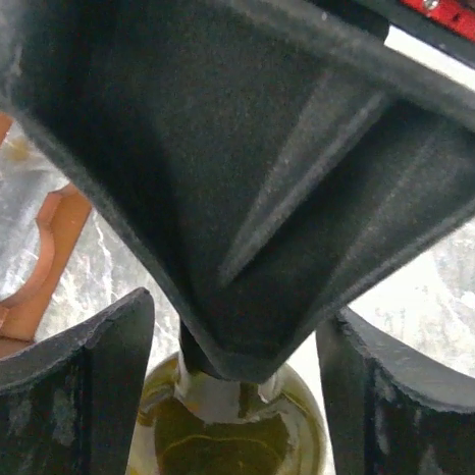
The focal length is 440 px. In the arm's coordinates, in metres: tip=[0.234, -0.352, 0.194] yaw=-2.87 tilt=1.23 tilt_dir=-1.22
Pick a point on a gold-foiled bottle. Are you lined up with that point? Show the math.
Gold-foiled bottle: at (226, 435)
Going straight down, the gripper lands at: (233, 299)
Offset right in the image ≈ 0.000 m
Offset up in the image ≈ -0.042 m
Image right, in the arm's axes = (cos(yaw), sin(yaw)) = (cos(-2.87), sin(-2.87)) = (-0.963, -0.268)
Image up, in the arm's axes = (-sin(yaw), cos(yaw)) = (0.268, -0.963)
Move = offset right × image right + offset up × image up = 0.000 × (-0.963, -0.268) + (-0.042) × (0.268, -0.963) = (-0.011, 0.040) m
New position = tip + move = (0.234, -0.352) + (-0.011, 0.040) = (0.223, -0.312) m
Length of the move = √((-0.011)² + 0.040²) = 0.041 m
Lined up (within 0.02 m)? 0.041 ≥ 0.02, so no
